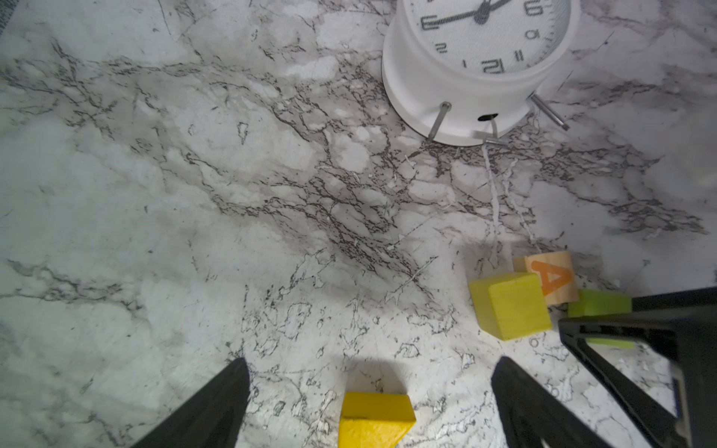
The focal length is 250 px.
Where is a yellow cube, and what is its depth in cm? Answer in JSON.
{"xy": [376, 420], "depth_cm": 13.4}
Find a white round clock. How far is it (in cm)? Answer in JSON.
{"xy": [471, 53], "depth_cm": 14.7}
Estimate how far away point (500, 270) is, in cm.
17.4
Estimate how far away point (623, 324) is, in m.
0.116
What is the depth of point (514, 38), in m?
0.148
